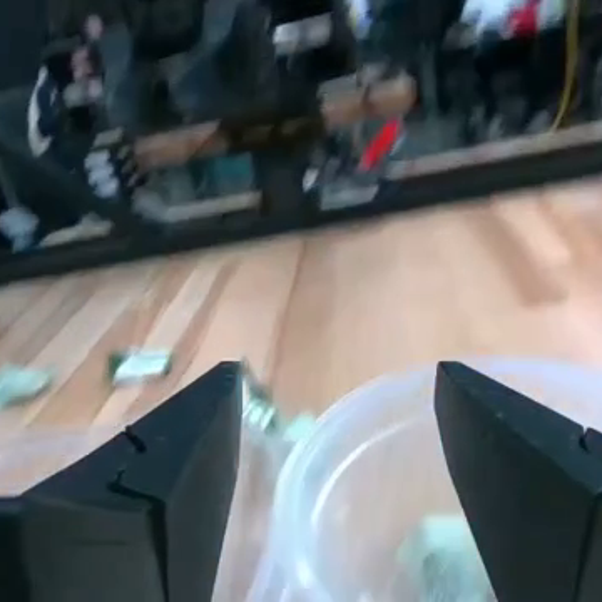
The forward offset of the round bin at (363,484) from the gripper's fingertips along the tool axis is 4 cm.
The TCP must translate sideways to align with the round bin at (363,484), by 1 cm right.
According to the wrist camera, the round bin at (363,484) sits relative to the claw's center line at 5 cm down.
